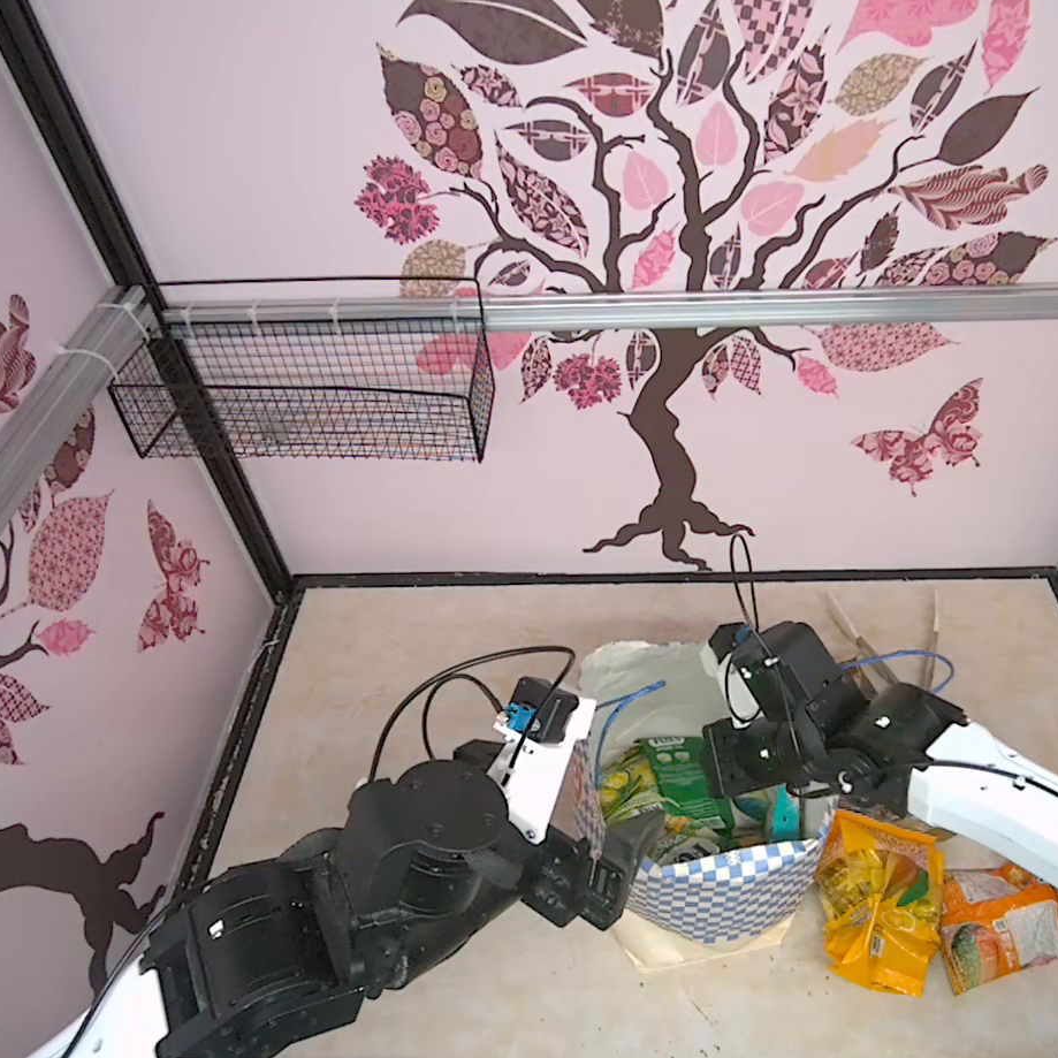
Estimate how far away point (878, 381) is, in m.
1.050
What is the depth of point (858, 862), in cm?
85.9
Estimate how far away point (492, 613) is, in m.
1.212
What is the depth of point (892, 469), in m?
1.162
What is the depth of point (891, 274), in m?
0.939
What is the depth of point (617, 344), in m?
1.001
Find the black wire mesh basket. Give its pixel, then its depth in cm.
(327, 362), 95.7 cm
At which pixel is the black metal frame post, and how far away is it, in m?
(62, 111), 0.768 m
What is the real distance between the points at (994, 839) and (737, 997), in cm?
42.7
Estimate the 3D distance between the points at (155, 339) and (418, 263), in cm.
29.7
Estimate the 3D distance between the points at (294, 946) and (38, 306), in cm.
71.2
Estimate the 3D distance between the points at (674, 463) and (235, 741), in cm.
70.6
